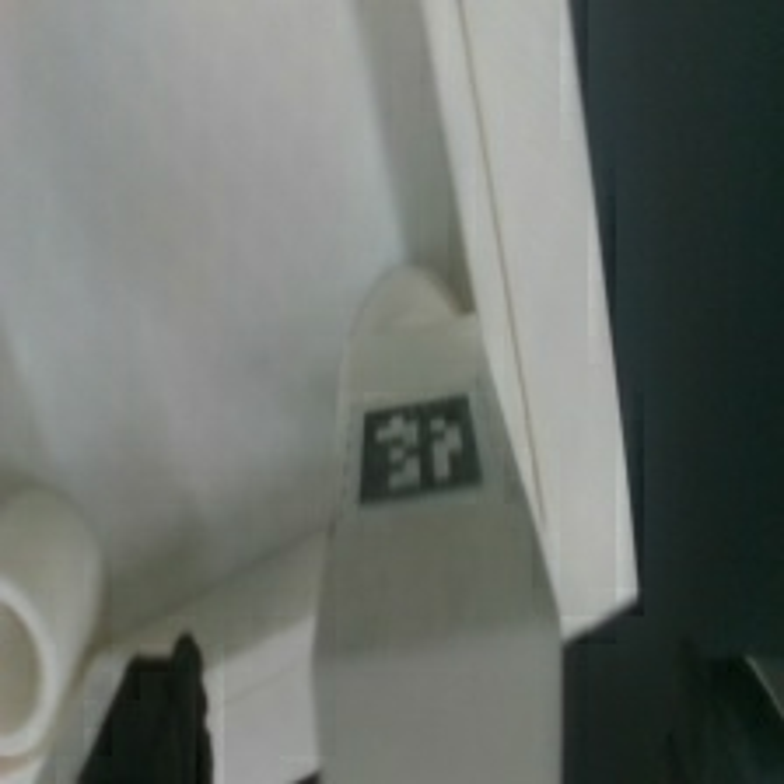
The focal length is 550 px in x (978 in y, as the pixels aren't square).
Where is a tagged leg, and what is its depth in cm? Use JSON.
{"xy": [425, 491], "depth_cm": 8.6}
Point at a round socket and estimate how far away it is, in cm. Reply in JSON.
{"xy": [29, 649], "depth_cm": 15.4}
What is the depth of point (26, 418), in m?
0.16
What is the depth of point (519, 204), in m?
0.12
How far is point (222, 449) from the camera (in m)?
0.16
